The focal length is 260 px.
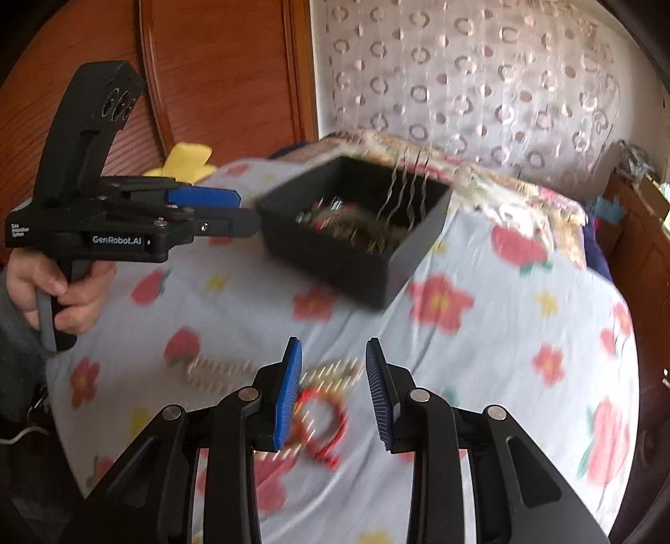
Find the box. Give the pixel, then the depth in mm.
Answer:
[335,260], 175 mm

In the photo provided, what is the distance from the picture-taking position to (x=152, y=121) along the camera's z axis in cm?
57.0

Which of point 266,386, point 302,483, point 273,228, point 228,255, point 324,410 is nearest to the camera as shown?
point 266,386

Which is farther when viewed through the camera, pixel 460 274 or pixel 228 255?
pixel 228 255

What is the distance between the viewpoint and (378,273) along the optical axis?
0.511 feet

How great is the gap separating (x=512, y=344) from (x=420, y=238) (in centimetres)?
10.8

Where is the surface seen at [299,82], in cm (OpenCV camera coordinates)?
(-17.0, -99.5, 99.5)

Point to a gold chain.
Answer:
(335, 373)

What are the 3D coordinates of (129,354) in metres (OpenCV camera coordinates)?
(-0.176, 0.062, 0.164)

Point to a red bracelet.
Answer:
(323,423)

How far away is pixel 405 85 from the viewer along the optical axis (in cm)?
143.9

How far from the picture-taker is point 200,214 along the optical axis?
12.7 centimetres

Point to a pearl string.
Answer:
(218, 370)

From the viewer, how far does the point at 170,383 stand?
15.0 cm

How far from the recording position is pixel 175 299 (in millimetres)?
204

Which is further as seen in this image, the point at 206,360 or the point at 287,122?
the point at 287,122

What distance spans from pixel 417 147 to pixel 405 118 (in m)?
0.758

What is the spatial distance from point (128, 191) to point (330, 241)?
0.152 m

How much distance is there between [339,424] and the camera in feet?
0.438

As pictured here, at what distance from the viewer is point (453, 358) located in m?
0.155

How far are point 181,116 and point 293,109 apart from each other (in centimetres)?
62.6
